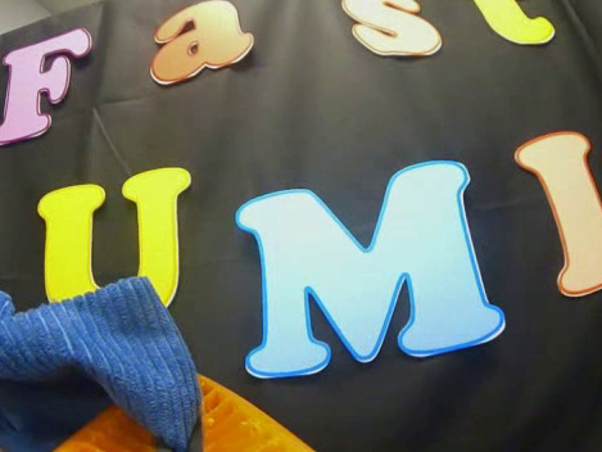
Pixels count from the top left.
the spot at (515,265) depth value: 54.7 cm
distance the spot at (383,102) to the spot at (485,108): 19.2 cm
range offset the spot at (149,105) behind the spot at (299,184): 12.5 cm
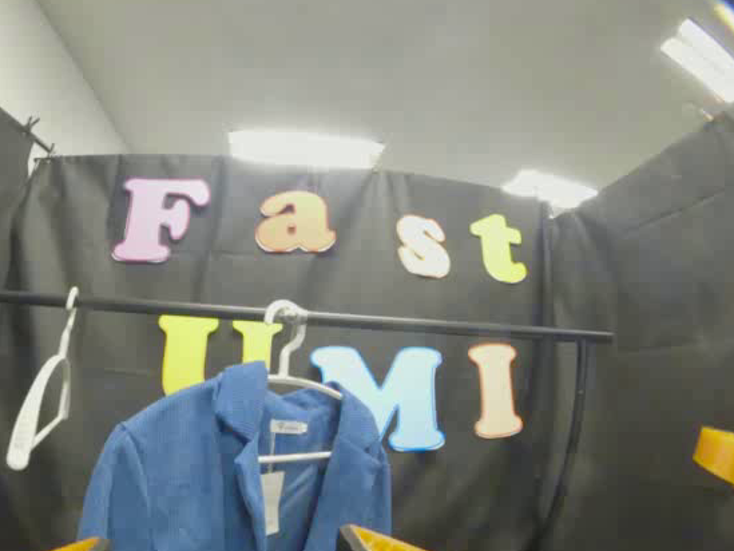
the black garment rail at pixel (278,314) depth value: 47.3 cm
distance the black garment rail at pixel (278,314) to the spot at (480,190): 131.9 cm
range offset the spot at (480,190) behind the spot at (217,245): 37.0 cm
